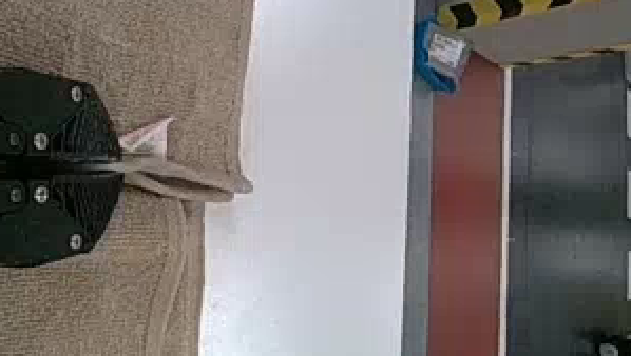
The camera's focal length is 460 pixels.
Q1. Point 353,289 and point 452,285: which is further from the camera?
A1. point 452,285

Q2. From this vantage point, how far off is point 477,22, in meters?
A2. 2.05

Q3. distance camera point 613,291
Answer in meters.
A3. 5.08

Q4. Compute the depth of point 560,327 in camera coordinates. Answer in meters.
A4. 3.65

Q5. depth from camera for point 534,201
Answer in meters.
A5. 3.23

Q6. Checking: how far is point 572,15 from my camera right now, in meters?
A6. 1.98

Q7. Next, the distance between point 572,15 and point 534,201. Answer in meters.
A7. 1.55

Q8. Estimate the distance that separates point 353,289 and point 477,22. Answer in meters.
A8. 1.99

